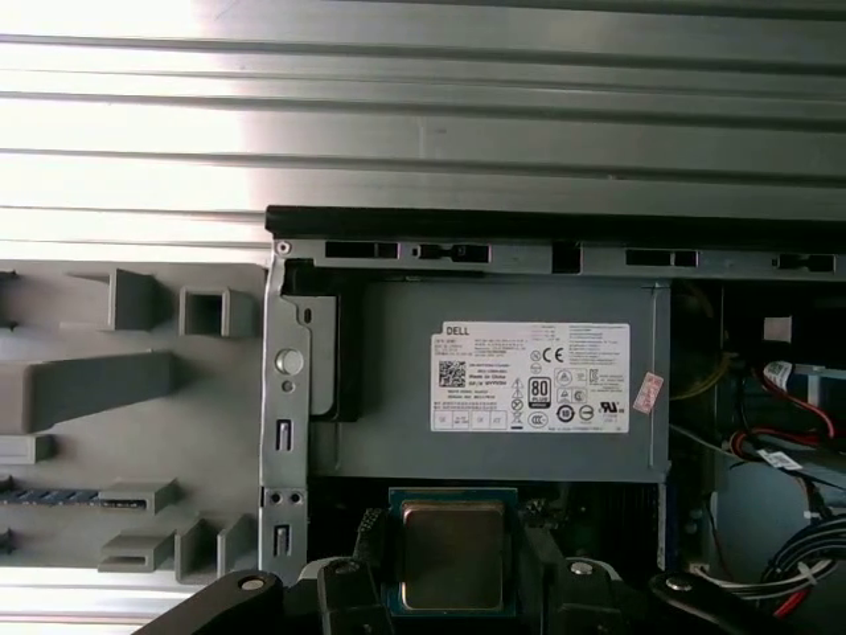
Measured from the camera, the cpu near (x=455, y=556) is 15 centimeters away.
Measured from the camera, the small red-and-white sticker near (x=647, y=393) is 20 centimeters away.
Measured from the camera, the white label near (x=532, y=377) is 20 centimeters away.
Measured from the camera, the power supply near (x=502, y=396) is 20 centimeters away.
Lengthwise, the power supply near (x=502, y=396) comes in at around 11 centimeters.
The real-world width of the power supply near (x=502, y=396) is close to 8 centimeters.
